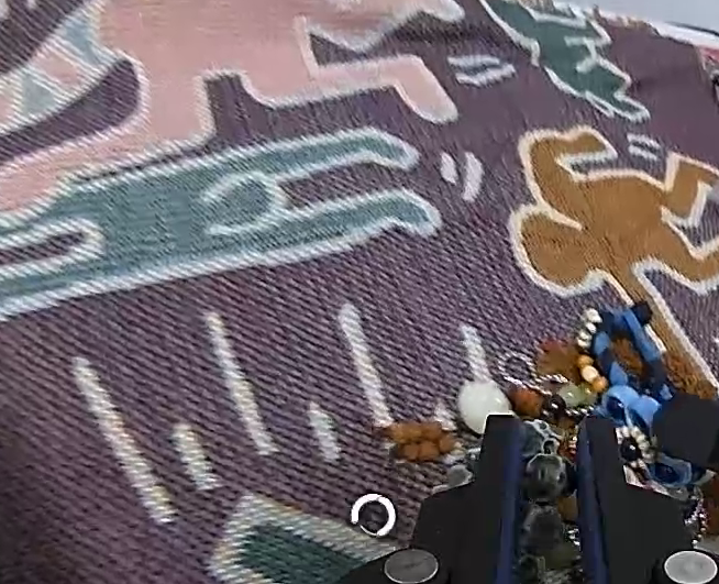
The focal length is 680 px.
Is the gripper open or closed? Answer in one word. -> Open
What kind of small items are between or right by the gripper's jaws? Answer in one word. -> Beads
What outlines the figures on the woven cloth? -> Thick whitish lines
Determine whether the purple patterned woven cloth @ <187, 265> is located at a distance greater than 10 cm from the camera. -> yes
camera to pixel <56, 453> longer than camera to pixel <462, 127>? -> no
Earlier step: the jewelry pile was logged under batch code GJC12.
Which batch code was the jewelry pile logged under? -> The jewelry pile was logged under batch code GJC12.
